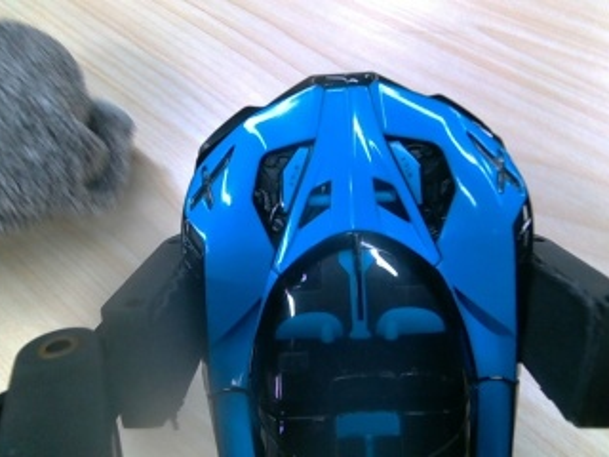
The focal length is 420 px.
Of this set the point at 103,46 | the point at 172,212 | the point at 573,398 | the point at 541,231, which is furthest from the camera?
the point at 103,46

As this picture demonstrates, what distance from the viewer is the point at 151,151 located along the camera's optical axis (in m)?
0.208

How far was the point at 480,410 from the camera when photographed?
6.8 centimetres

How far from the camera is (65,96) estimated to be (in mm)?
152

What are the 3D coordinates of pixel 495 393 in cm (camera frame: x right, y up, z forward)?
(3.2, -2.8, 6.9)

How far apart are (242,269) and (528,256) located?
2.03 inches

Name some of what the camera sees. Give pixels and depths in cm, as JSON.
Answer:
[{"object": "car", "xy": [358, 248], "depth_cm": 6.8}]

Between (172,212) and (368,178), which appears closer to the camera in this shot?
(368,178)

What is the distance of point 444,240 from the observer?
0.229ft

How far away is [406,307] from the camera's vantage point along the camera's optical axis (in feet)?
0.224

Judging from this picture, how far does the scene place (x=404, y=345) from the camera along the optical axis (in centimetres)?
6.8

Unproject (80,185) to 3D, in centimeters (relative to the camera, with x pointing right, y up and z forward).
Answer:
(-8.7, 1.7, 16.2)

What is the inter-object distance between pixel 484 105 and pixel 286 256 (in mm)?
161

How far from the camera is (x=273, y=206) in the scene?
2.83 inches

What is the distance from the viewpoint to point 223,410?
0.236ft

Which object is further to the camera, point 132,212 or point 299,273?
point 132,212

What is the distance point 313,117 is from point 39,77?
0.424ft

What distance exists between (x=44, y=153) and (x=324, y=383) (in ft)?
0.456
